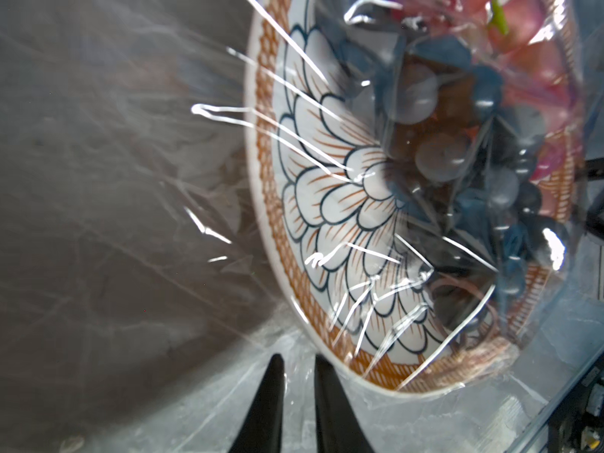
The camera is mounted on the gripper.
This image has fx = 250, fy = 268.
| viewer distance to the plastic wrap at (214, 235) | 3.9 in |
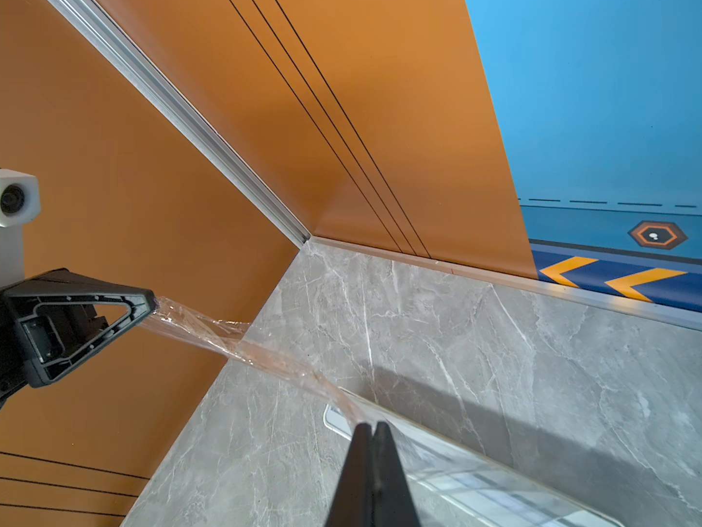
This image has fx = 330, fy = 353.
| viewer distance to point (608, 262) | 15.7 in |
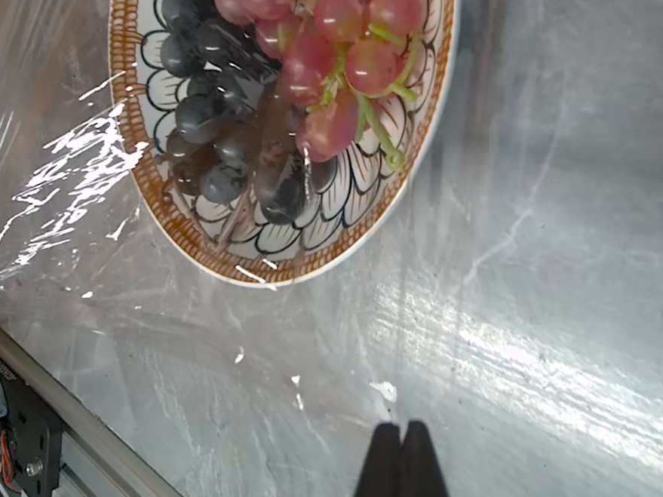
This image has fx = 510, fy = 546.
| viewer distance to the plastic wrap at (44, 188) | 17.0 in |
